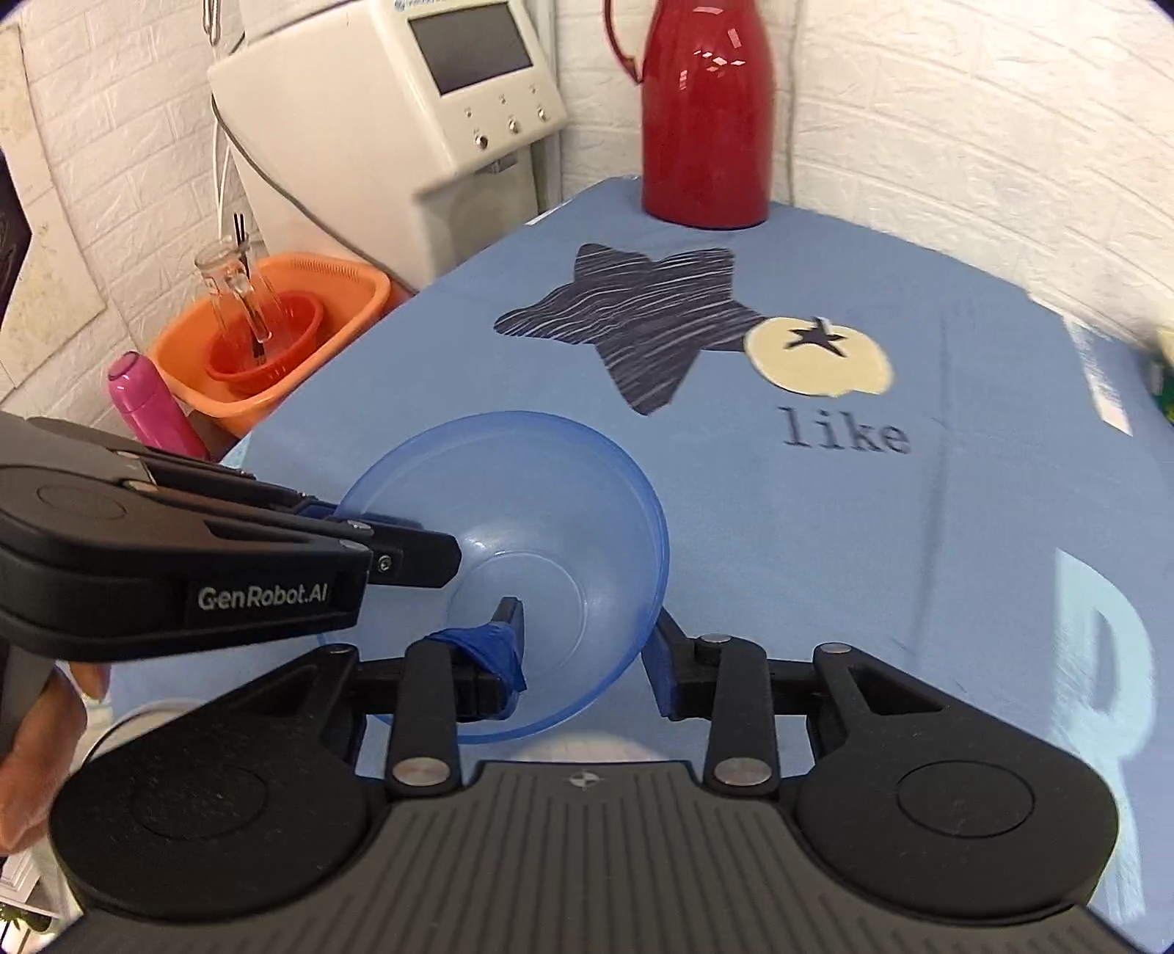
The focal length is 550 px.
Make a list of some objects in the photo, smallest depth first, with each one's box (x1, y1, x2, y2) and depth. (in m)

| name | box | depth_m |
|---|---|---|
| red thermos jug | [603, 0, 775, 229] | 0.396 |
| pink bottle | [108, 351, 209, 460] | 0.415 |
| clear glass mug | [194, 236, 295, 371] | 0.579 |
| orange plastic basin | [149, 253, 409, 437] | 0.640 |
| red plastic bowl | [206, 291, 324, 397] | 0.666 |

